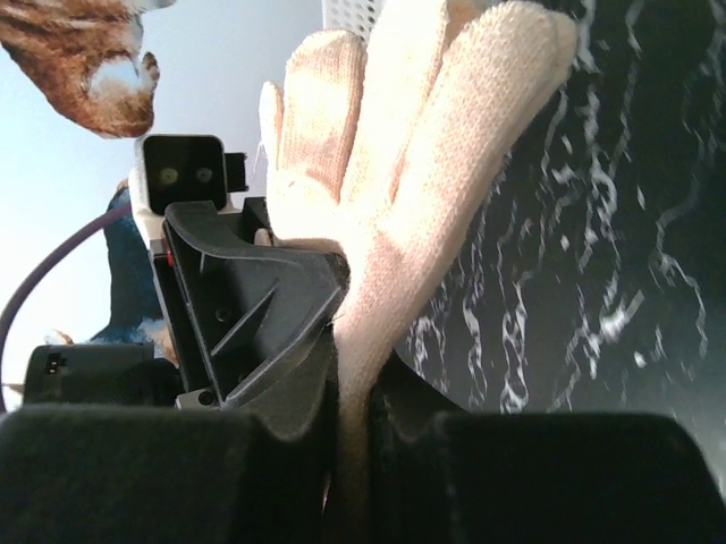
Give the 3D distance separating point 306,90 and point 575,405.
approximately 0.270 m
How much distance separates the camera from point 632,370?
approximately 0.265 m
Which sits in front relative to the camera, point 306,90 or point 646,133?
point 306,90
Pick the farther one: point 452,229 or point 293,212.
point 293,212
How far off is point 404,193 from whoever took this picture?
approximately 0.099 m
